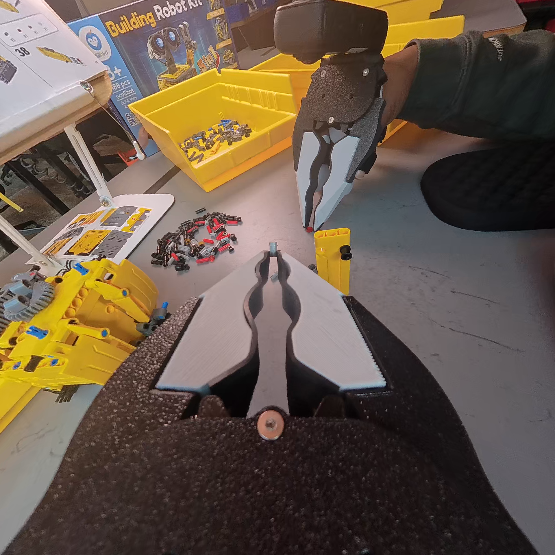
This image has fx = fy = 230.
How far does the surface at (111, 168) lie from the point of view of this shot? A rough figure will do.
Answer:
217 cm or so.
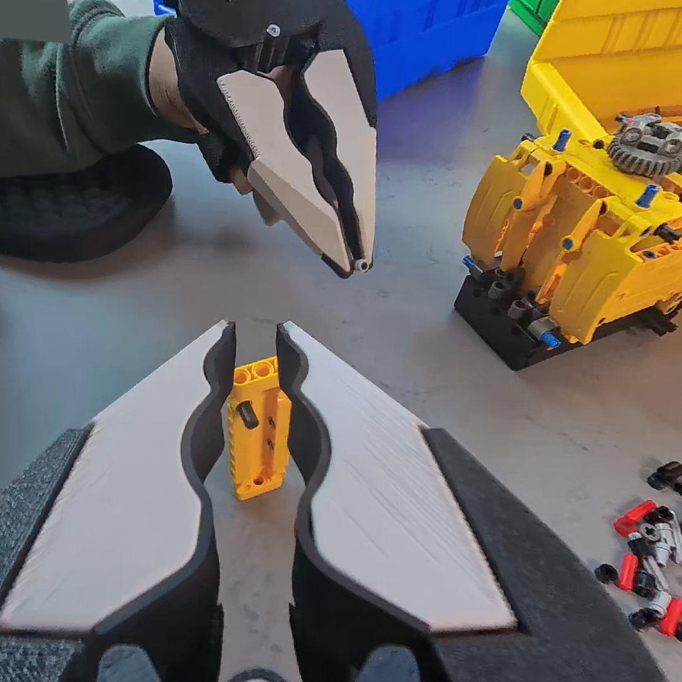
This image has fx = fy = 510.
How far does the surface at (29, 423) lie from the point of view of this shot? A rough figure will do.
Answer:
23 cm or so.
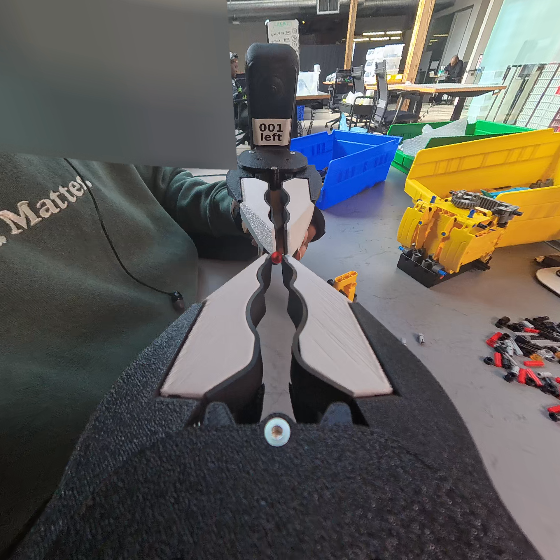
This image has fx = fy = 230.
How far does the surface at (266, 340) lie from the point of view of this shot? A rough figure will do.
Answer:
27 cm or so.
